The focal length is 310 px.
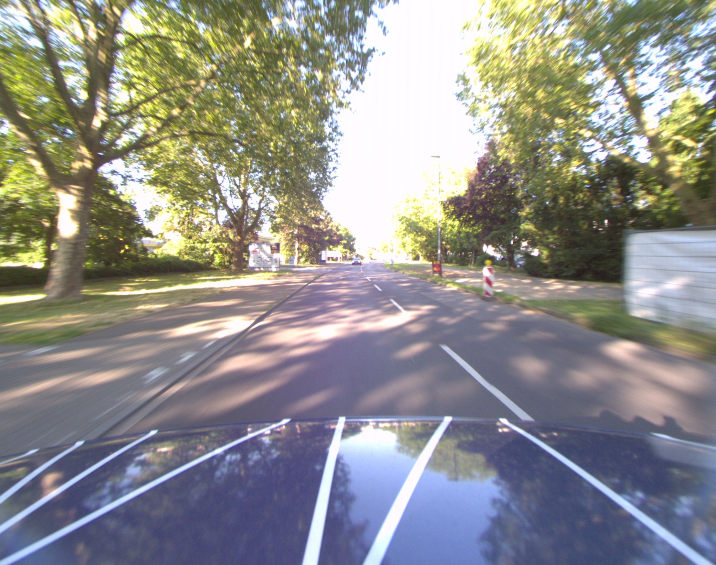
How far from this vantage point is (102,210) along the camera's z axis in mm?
19720

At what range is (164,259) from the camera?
2681cm

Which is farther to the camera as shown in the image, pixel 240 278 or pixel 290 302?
pixel 240 278

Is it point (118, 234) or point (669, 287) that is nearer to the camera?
point (669, 287)

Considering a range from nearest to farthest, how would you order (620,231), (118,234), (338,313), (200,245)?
(338,313) < (620,231) < (118,234) < (200,245)

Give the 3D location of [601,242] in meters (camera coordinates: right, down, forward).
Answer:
(14.33, -2.46, 19.27)

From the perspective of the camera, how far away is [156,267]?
24626 millimetres

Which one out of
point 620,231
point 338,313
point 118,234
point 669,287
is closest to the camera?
point 669,287

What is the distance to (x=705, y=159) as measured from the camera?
1584 centimetres

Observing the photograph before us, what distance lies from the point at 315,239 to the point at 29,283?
37.4m

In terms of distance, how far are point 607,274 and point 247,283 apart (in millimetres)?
20639

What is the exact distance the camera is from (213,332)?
6.90 m

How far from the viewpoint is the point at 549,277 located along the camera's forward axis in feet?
58.7

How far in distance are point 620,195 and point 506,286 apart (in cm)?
1506

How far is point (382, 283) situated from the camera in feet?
52.9

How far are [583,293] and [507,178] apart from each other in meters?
19.3

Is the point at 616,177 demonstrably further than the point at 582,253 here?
Yes

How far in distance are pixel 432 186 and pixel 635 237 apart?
192 ft

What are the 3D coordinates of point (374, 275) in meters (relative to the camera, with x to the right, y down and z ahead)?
(1.01, -0.51, 21.48)

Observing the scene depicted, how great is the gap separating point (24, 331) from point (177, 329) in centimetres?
314

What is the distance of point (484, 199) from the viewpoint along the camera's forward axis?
35200 millimetres

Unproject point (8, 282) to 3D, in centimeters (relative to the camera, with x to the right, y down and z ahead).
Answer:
(-1628, -2, 1373)

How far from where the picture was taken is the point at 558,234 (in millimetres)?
23687
